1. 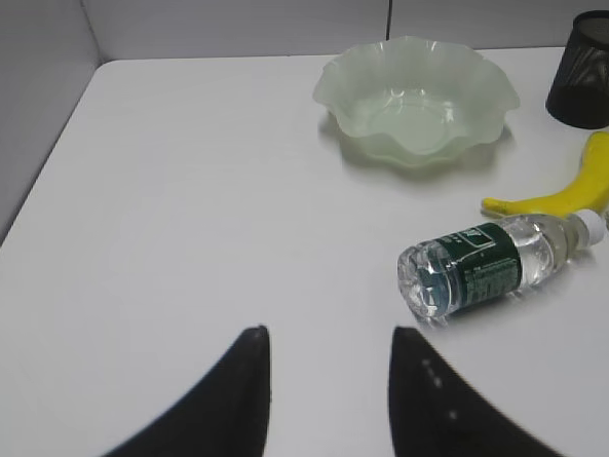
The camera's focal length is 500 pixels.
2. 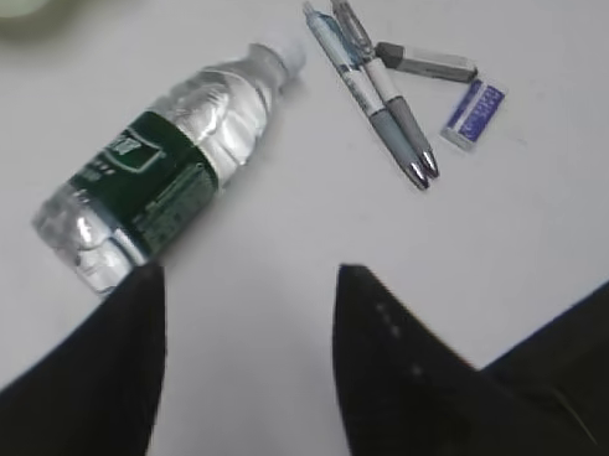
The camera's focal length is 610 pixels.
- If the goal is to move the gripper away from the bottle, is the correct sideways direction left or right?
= right
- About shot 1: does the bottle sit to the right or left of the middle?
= right
